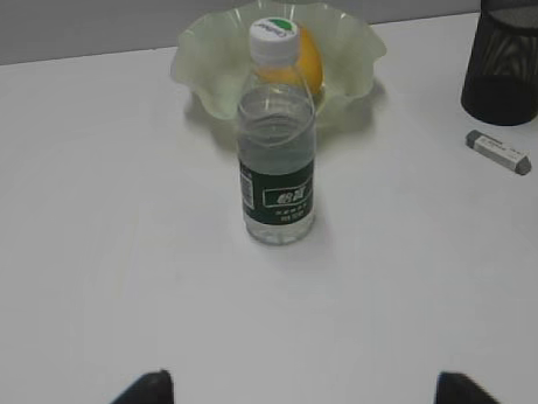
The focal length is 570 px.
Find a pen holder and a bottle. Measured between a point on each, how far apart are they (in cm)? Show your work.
Pen holder: pixel (519, 35), depth: about 49.8 cm
Bottle: pixel (277, 137), depth: about 39.2 cm
Gap across the image: about 23.4 cm
Depth gap = 49.8 - 39.2 = 10.6 cm
Total distance = sqrt(gap across the image^2 + depth gap^2) = sqrt(23.4^2 + 10.6^2) = 25.7 cm
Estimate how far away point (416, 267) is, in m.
0.449
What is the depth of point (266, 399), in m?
0.379
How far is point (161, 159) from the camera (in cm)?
54.5
